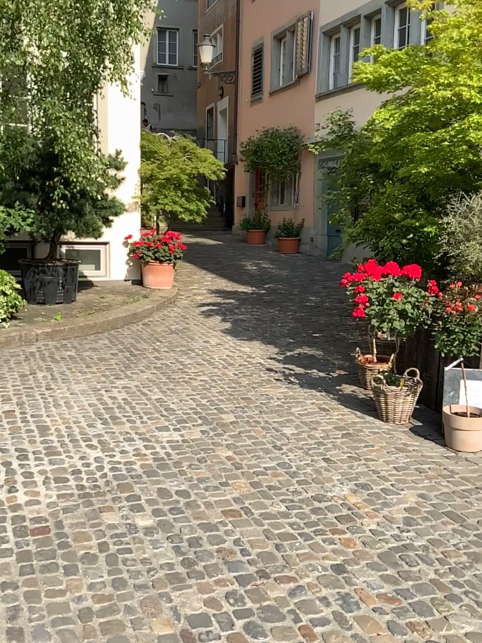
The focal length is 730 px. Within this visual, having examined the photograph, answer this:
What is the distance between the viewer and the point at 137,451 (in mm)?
4311

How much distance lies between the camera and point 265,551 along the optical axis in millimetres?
3163

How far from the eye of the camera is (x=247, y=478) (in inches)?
156

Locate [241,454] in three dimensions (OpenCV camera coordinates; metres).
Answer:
(0.00, 0.79, 4.35)

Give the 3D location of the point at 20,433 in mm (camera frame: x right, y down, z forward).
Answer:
(-1354, 694, 4501)

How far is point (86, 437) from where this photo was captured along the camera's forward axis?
450cm

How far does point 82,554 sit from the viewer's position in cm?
304

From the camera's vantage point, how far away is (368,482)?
4.00 metres

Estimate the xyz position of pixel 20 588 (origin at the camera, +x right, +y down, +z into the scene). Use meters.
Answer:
(-0.83, 1.01, 2.76)

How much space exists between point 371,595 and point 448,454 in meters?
1.84

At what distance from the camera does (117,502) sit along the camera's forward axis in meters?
3.57

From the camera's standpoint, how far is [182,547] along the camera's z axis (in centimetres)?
315

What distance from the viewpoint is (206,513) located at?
11.5 ft
